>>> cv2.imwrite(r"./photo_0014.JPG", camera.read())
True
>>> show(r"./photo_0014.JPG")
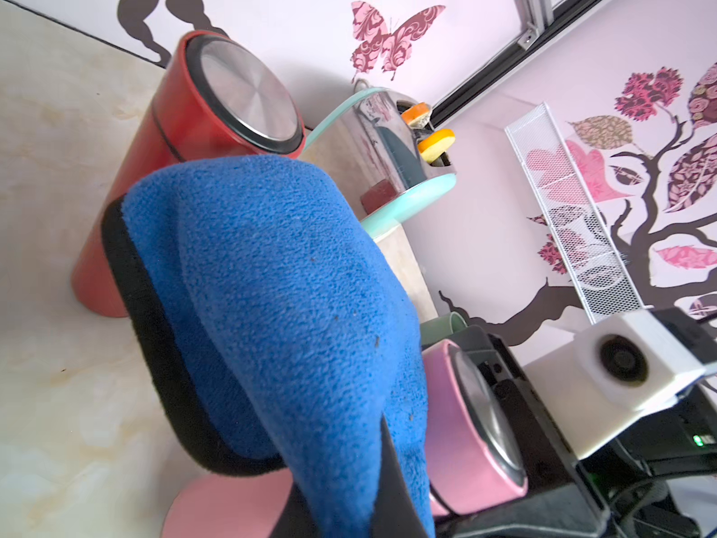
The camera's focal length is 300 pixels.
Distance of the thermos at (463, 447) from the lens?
Approximately 12.2cm.
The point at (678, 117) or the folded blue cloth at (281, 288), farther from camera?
The point at (678, 117), I'd say.
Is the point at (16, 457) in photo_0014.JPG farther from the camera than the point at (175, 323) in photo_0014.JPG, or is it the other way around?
It's the point at (16, 457) in photo_0014.JPG.
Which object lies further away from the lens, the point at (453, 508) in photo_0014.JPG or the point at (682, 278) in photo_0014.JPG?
The point at (682, 278) in photo_0014.JPG is farther.
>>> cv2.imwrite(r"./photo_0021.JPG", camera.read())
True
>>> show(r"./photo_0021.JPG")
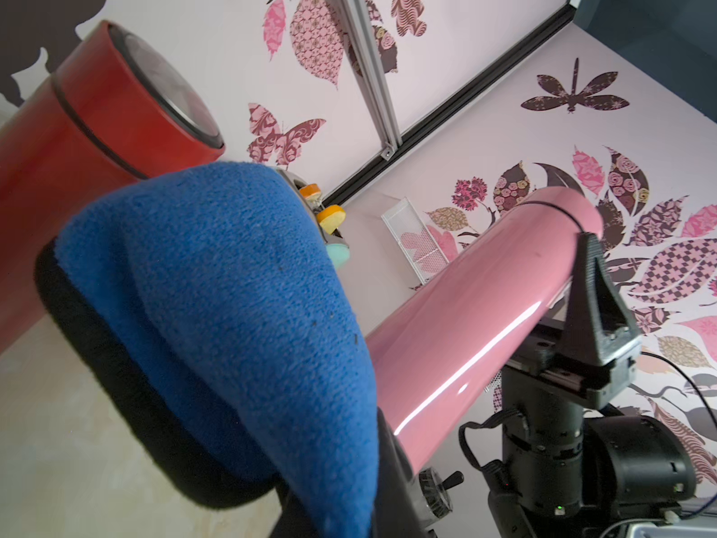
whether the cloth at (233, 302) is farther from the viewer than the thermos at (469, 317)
no
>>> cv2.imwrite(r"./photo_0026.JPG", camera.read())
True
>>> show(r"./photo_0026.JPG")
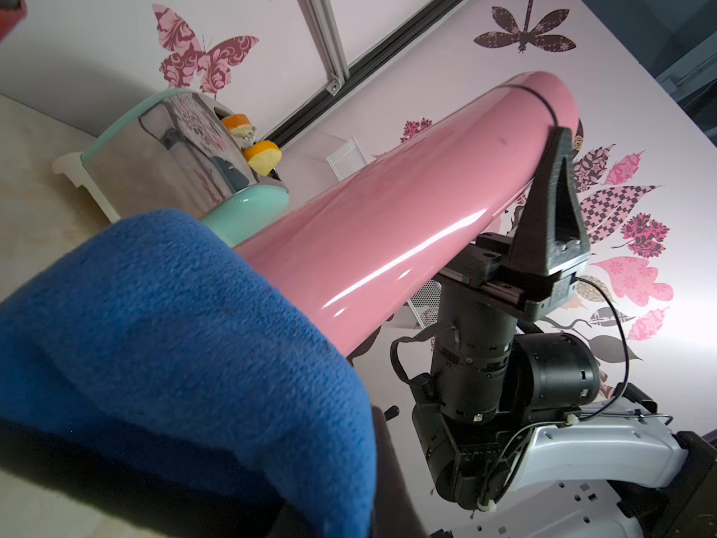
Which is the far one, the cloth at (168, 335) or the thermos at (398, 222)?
The thermos, it's more distant.
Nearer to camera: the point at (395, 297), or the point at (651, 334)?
That would be the point at (395, 297).
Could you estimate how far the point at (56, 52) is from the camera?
I'd say 36.2cm.
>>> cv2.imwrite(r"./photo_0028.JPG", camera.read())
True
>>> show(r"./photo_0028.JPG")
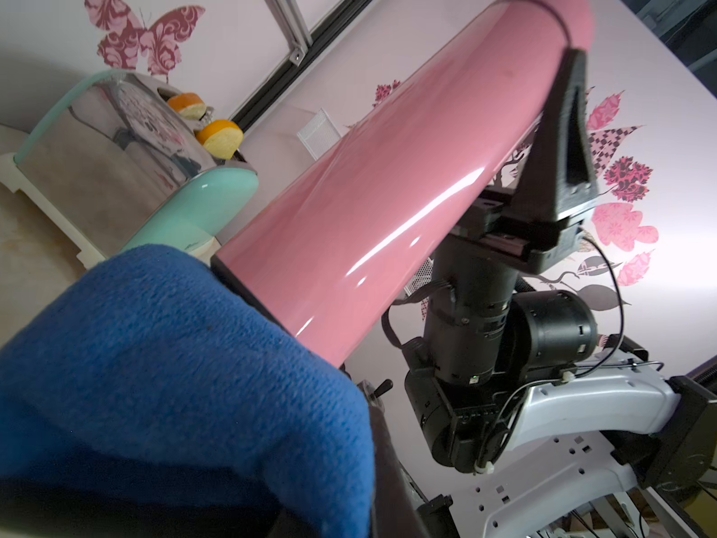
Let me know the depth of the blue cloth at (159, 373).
I'd say 6.0cm.
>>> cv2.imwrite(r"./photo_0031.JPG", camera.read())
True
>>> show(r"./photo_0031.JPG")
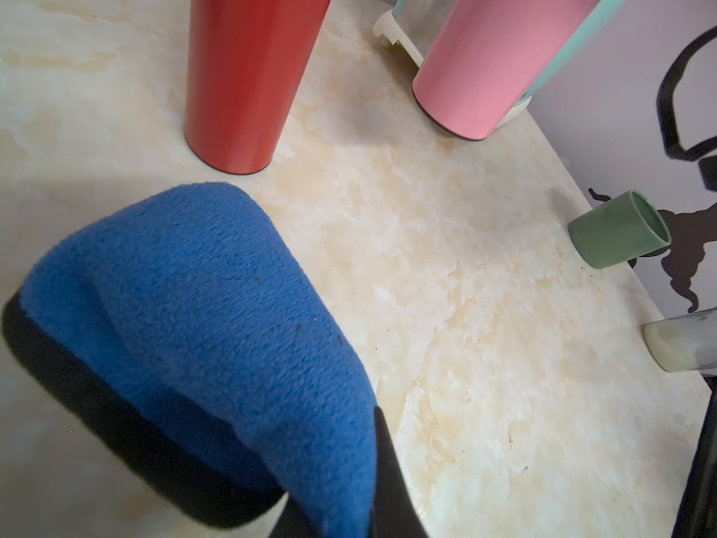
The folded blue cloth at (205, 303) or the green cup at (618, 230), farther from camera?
The green cup, by depth.
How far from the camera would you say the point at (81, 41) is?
I'd estimate 19.3cm.
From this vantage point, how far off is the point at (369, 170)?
Roughly 29.3cm from the viewpoint.
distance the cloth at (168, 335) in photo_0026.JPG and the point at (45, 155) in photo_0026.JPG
Best guess: 46.4cm.
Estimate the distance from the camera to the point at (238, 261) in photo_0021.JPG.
About 6.9cm from the camera.
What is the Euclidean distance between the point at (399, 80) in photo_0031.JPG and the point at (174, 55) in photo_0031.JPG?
Estimated: 26.8cm.
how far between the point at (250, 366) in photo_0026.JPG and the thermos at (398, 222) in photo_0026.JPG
It's about 7.9cm.
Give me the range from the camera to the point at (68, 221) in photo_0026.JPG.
32.6cm, roughly.
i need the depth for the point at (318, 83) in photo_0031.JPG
Around 30.5cm.
